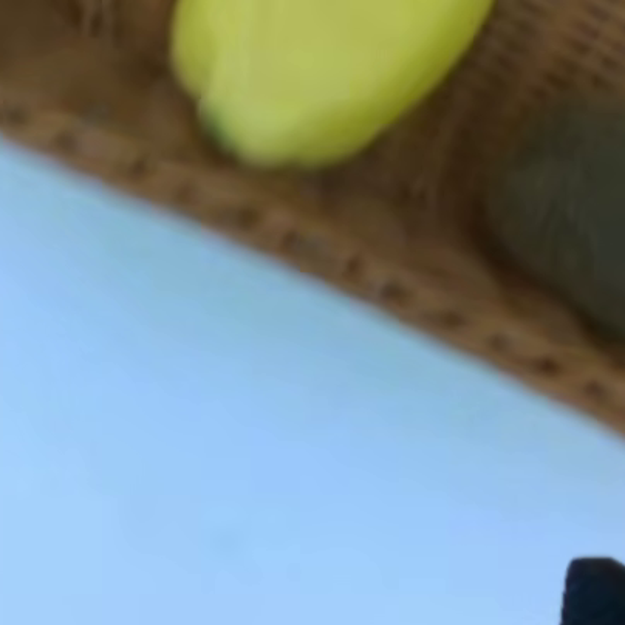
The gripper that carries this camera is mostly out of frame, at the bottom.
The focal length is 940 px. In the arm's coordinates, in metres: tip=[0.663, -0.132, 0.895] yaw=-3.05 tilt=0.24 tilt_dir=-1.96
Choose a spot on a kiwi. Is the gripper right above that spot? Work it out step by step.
Kiwi: at (591, 200)
Going straight down, the gripper lands at: (128, 365)
Error right in the picture ≈ 0.120 m
Error up in the picture ≈ 0.051 m
Picture right, in the arm's axes = (cos(yaw), sin(yaw)) = (cos(-3.05), sin(-3.05)) = (-0.996, -0.091)
Picture up, in the arm's axes = (-sin(yaw), cos(yaw)) = (0.091, -0.996)
Move = error right * picture right + error up * picture up = 0.120 * (-0.996, -0.091) + 0.051 * (0.091, -0.996) = (-0.115, -0.062) m
Target = tip + move = (0.663, -0.132) + (-0.115, -0.062) = (0.548, -0.194) m
Length of the move = sqrt((-0.115)^2 + (-0.062)^2) = 0.131 m
Lined up (within 0.02 m)? 0.131 >= 0.02, so no
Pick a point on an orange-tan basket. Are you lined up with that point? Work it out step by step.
Orange-tan basket: at (68, 76)
Going straight down, the gripper lands at: (128, 365)
Error right in the picture ≈ -0.017 m
Error up in the picture ≈ 0.080 m
Picture right, in the arm's axes = (cos(yaw), sin(yaw)) = (cos(-3.05), sin(-3.05)) = (-0.996, -0.091)
Picture up, in the arm's axes = (-sin(yaw), cos(yaw)) = (0.091, -0.996)
Move = error right * picture right + error up * picture up = -0.017 * (-0.996, -0.091) + 0.080 * (0.091, -0.996) = (0.024, -0.078) m
Target = tip + move = (0.663, -0.132) + (0.024, -0.078) = (0.687, -0.210) m
Length of the move = sqrt(0.024^2 + (-0.078)^2) = 0.082 m
Lined up (within 0.02 m)? 0.082 >= 0.02, so no
